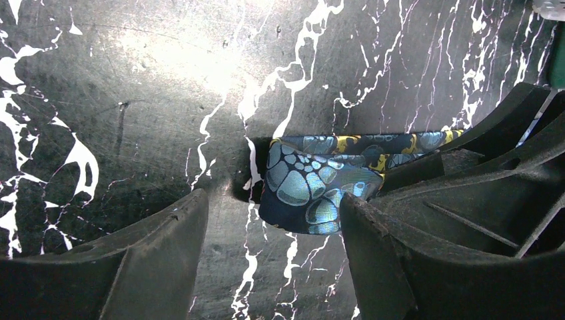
In this image, the fabric @ [322, 167] sits on the gripper's right.
